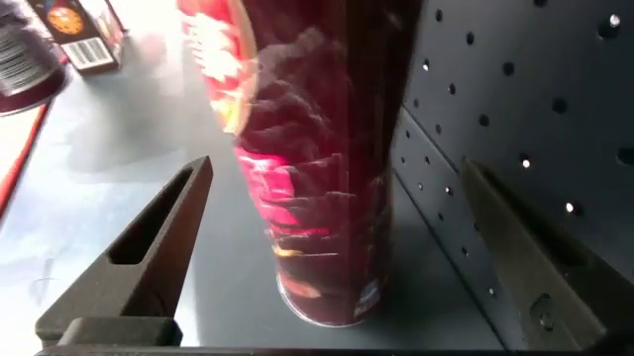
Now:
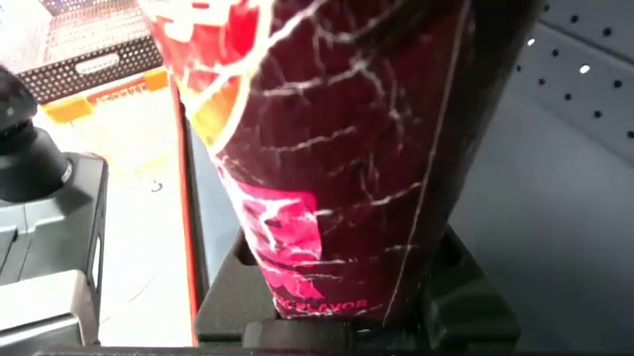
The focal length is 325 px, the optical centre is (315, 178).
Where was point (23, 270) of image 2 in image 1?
out of view
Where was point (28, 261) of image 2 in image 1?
out of view
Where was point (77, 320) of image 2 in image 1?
out of view
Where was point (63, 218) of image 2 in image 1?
out of view
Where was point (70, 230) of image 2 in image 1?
out of view
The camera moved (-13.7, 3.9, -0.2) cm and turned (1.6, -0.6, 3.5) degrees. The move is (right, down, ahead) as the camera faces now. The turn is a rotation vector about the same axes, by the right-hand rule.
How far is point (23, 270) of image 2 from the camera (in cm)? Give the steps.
Same point in image 1: out of view, so can't triangulate
Depth ~ 36.2 cm
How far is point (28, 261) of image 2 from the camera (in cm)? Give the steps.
Same point in image 1: out of view, so can't triangulate
Depth ~ 36.9 cm
